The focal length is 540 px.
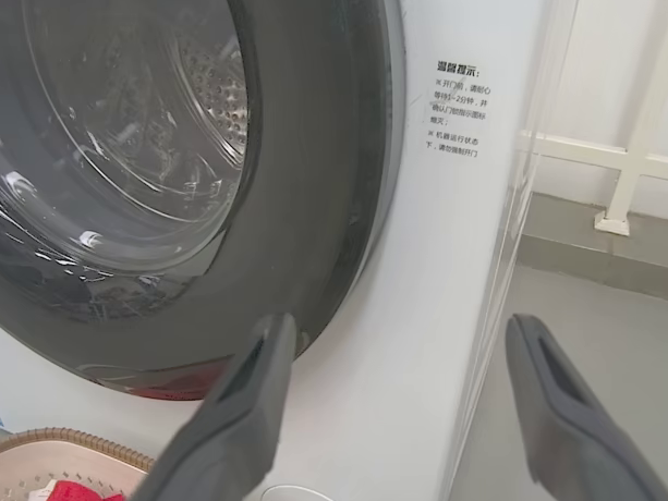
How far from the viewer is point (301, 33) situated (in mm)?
269

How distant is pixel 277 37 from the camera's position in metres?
0.279

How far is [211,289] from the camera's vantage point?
0.381 metres

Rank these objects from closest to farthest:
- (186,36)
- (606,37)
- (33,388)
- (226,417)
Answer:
(226,417) → (186,36) → (33,388) → (606,37)

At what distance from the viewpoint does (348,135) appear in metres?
0.270

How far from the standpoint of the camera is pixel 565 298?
100.7 centimetres

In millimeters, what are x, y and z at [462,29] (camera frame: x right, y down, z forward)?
(62, -107, 262)

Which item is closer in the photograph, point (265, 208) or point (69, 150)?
point (265, 208)

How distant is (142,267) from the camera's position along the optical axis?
1.443ft

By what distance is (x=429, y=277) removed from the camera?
12.75 inches

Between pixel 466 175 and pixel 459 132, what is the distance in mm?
24

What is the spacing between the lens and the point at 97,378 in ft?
1.509

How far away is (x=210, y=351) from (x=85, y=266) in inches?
5.77

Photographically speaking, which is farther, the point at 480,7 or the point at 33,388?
the point at 33,388

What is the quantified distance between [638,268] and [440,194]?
90.8cm

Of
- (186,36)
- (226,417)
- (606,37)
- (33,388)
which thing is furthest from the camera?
(606,37)

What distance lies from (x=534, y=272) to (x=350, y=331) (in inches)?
32.86

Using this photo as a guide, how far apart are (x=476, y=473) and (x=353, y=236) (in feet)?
1.550

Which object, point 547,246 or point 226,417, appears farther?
point 547,246

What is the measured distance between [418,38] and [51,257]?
0.357 m

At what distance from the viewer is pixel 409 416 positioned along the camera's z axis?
0.378 m

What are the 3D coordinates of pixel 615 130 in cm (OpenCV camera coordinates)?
(59.4, -25.7, 110.0)

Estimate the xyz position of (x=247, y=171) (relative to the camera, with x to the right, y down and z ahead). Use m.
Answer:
(-0.051, -0.047, 0.327)
